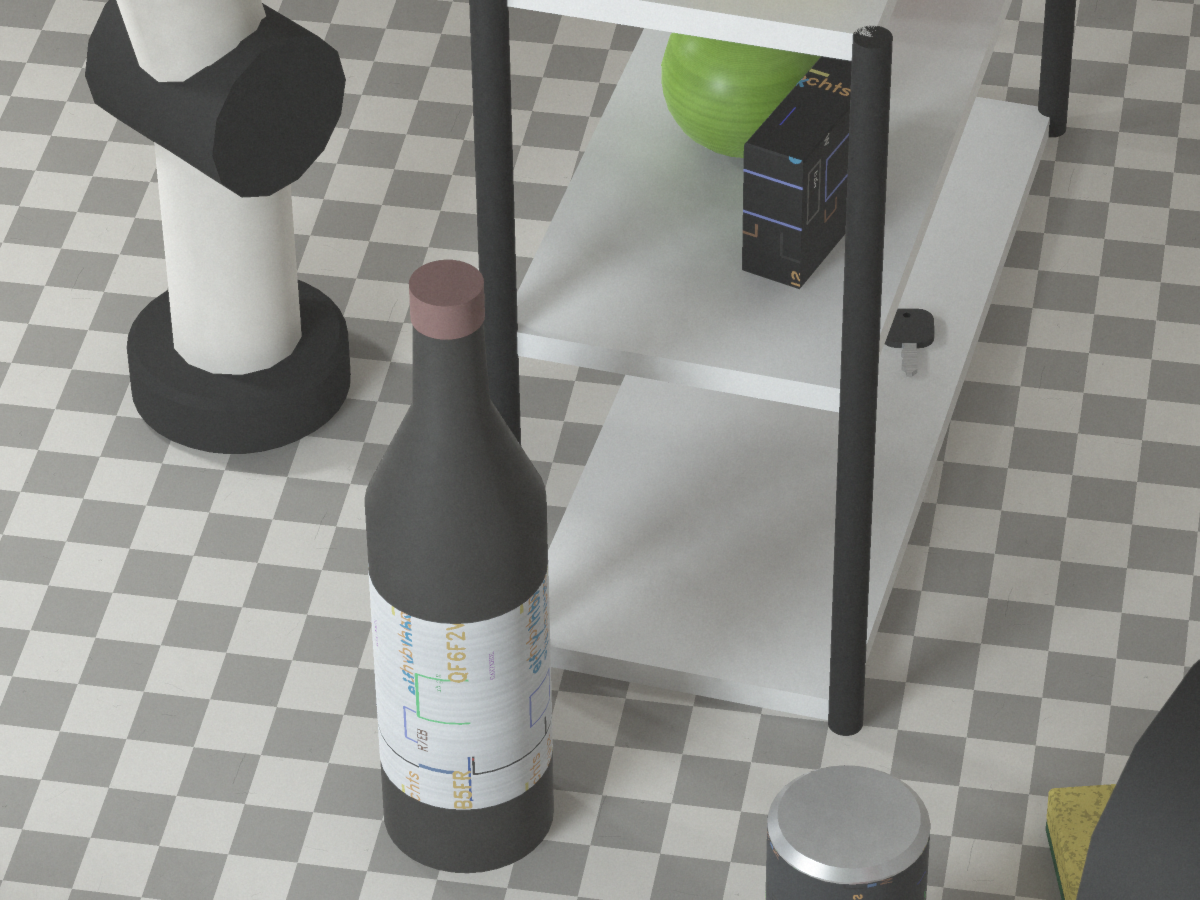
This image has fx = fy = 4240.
How far away from the viewer does the key @ (911, 335) sit?
[A] 1622 centimeters
[B] 211 centimeters
[C] 417 centimeters
[D] 822 centimeters
B
Estimate the distance that separates the key @ (911, 335) and the bottle @ (459, 603).
[A] 87 centimeters
[B] 123 centimeters
[C] 61 centimeters
[D] 43 centimeters
D
What depth would a depth sensor at the camera report for the box @ (798, 177)?
[A] 53 centimeters
[B] 181 centimeters
[C] 98 centimeters
[D] 336 centimeters
B
Not the pixel distance, the real one: how far is the box @ (798, 177) from the spot at (406, 393)?
[A] 36 centimeters
[B] 77 centimeters
A
Is the spot at (406, 393) nearer the camera than the bottle @ (459, 603) is?
[A] Yes
[B] No
B
Between the spot at (729, 301) and the spot at (1021, 132), what's closest to the camera?
[A] the spot at (1021, 132)
[B] the spot at (729, 301)
B
Please tell me the depth of the spot at (924, 261) as seen from the camera.
[A] 403 centimeters
[B] 216 centimeters
B
